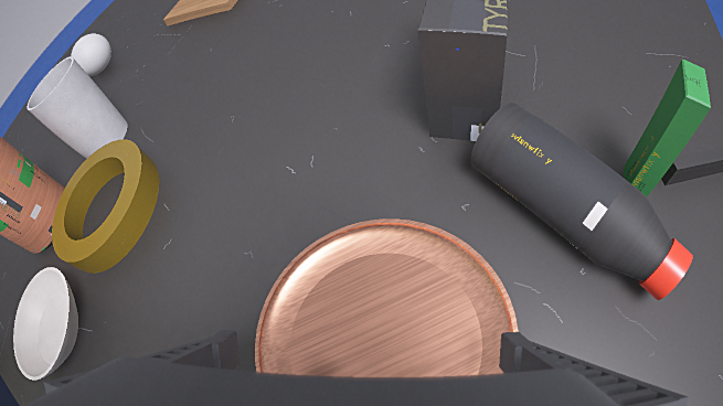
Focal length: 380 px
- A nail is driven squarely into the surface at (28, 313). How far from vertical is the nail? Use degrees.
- 55 degrees
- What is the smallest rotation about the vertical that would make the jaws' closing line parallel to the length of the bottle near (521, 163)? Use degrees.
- 47 degrees
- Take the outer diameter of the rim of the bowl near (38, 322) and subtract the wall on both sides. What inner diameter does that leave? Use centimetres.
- 9 centimeters
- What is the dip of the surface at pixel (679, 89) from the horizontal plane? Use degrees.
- 89 degrees
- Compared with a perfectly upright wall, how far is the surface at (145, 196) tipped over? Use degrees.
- 0 degrees
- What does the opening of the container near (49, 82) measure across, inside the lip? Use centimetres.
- 6 centimeters
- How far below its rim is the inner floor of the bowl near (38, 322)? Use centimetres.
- 2 centimeters
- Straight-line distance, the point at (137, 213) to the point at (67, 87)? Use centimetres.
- 14 centimeters
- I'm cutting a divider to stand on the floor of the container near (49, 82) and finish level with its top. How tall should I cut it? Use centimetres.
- 9 centimeters
